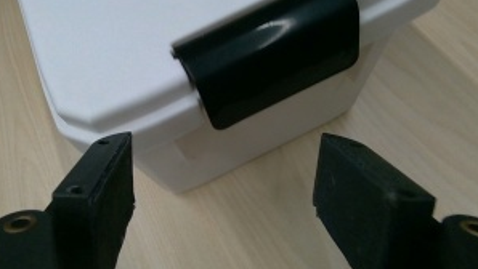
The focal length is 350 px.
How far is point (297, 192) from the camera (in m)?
0.245
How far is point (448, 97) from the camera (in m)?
0.254
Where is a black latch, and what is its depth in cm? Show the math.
Pixel: (268, 49)
Opposite edges: (196, 88), (358, 9)
Apparent size = √((358 − 196)² + (88 − 9)²) = 180 px
True size ≈ 6.7 cm
Distance from the camera = focal length × true size ÷ apparent size = 350 × 6.7 ÷ 180 = 13.0 cm
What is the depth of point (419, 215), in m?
0.067
